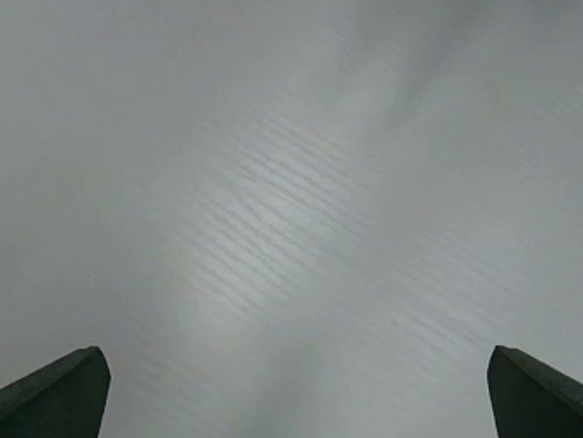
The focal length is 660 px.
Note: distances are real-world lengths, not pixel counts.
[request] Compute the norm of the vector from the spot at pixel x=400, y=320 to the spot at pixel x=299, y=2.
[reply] 14.1 centimetres.
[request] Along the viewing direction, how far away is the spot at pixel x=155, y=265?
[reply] 26.3 centimetres.
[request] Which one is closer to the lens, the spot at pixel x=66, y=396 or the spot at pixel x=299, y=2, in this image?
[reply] The spot at pixel x=66, y=396.
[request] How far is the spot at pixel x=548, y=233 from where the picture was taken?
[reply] 29.9 centimetres.
